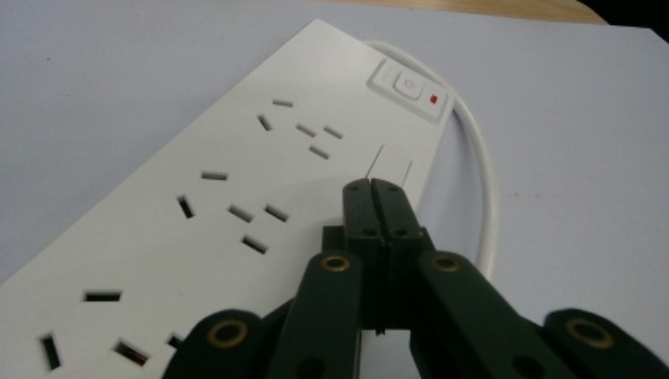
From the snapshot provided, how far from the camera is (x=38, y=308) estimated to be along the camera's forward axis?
3.04 inches

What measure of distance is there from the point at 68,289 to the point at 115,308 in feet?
0.039

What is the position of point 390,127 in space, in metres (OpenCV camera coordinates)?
(0.024, -0.027, 0.148)

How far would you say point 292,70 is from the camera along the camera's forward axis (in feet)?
0.492

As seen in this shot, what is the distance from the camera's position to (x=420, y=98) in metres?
0.163

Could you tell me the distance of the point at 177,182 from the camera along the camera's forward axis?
10.5 cm

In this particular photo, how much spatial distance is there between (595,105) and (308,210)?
0.940 ft

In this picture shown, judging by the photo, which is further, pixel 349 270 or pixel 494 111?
pixel 494 111

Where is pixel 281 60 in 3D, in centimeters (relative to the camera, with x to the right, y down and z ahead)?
(-2.4, -5.7, 15.1)

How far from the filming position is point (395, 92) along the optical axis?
159 millimetres

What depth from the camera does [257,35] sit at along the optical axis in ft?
0.641

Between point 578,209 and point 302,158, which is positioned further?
point 578,209

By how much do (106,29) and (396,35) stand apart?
175 millimetres

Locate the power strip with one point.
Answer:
[237, 182]

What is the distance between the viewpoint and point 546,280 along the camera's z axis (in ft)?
0.525

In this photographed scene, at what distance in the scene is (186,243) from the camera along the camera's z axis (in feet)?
0.312

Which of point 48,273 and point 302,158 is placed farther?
point 302,158

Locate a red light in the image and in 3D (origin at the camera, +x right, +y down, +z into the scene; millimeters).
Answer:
(433, 100), at (47, -43, 165)

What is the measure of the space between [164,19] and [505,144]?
0.678 feet
